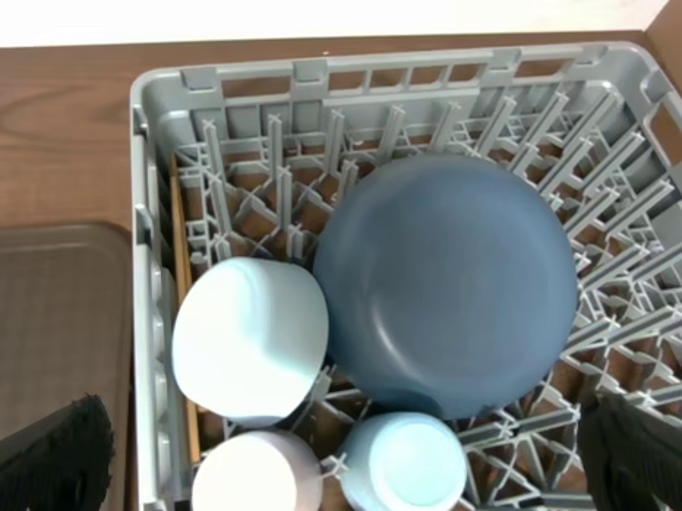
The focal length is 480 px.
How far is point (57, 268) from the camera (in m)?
0.41
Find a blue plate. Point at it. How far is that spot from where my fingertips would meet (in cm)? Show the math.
Where the fingertips would meet: at (332, 435), depth: about 9.5 cm
Blue plate: at (447, 286), depth: about 31.0 cm
Forward = object depth - fingertip depth = 31.0 - 9.5 = 21.5 cm
Right of the fingertips: about 7.4 cm
Down from the fingertips: about -1.9 cm
Straight-line distance = sqrt(forward^2 + right^2 + down^2) = sqrt(21.5^2 + 7.4^2 + (-1.9)^2) = 22.8 cm
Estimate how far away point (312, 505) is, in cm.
28.7
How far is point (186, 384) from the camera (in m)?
0.30
